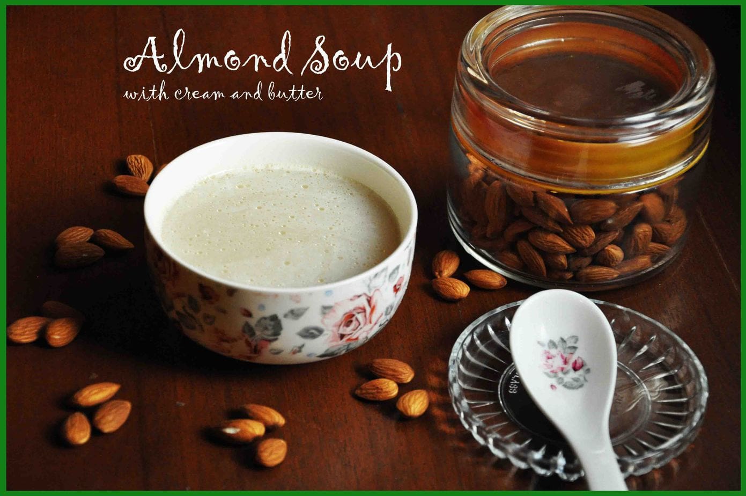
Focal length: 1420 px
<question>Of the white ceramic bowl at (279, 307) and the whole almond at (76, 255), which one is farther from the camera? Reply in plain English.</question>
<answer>Seen from the camera, of the whole almond at (76, 255) and the white ceramic bowl at (279, 307) the further one is the whole almond.</answer>
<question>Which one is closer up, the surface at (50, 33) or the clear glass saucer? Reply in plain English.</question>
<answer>Of the surface at (50, 33) and the clear glass saucer, the shallower in depth is the clear glass saucer.</answer>
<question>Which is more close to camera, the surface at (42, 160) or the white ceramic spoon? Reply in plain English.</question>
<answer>Depth-wise, of the surface at (42, 160) and the white ceramic spoon, the nearer is the white ceramic spoon.</answer>
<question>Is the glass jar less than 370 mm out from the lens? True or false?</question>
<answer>false</answer>
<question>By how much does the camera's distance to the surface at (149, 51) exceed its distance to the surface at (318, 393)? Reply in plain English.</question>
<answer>The extra depth of the surface at (149, 51) over the surface at (318, 393) is 200 mm.</answer>
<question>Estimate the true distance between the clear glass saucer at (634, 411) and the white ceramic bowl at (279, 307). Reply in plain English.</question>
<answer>Going straight from the clear glass saucer at (634, 411) to the white ceramic bowl at (279, 307) covers 157 mm.</answer>
